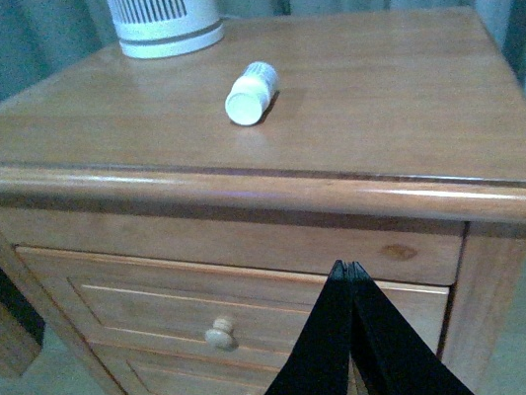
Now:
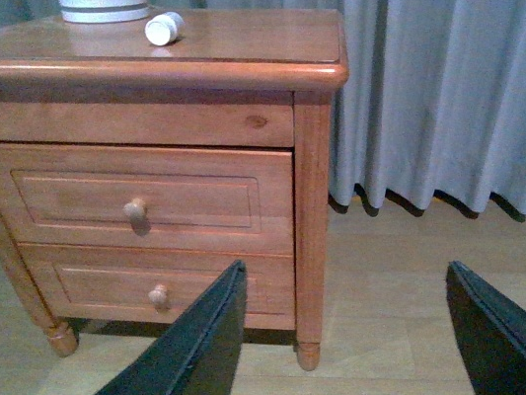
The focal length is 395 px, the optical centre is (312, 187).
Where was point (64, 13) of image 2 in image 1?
[123, 46]
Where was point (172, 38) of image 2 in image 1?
[263, 111]
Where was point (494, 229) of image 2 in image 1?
out of view
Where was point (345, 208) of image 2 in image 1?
hidden
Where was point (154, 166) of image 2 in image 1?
[243, 289]
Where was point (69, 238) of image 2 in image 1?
[142, 343]
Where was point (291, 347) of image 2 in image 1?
out of view
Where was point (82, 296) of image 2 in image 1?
[161, 390]
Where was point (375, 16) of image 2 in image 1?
[514, 3]
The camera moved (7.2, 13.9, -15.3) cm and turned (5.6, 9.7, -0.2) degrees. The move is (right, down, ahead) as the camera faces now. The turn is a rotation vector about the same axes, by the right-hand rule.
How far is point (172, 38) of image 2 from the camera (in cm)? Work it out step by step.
Match in image 1: (263, 111)
Lens distortion: small
With the camera's turn undone = (263, 111) rotated by (-5.6, -9.7, 0.2) degrees = (194, 148)
Disparity in y = 148 - 38 = 110 px
Pixels from centre = 148 - 187 = -39 px
Depth = (focal length · move down - pixels from centre · move ahead) / disparity = (395 · 13.9 - (-39) · (-15.3)) / 110 = (5490.5 - 596.7) / 110 = 4893.8 / 110 = 44.5 cm
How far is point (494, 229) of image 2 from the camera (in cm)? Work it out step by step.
Match in image 1: out of view, so can't triangulate
Estimated depth ≈ 97.6 cm
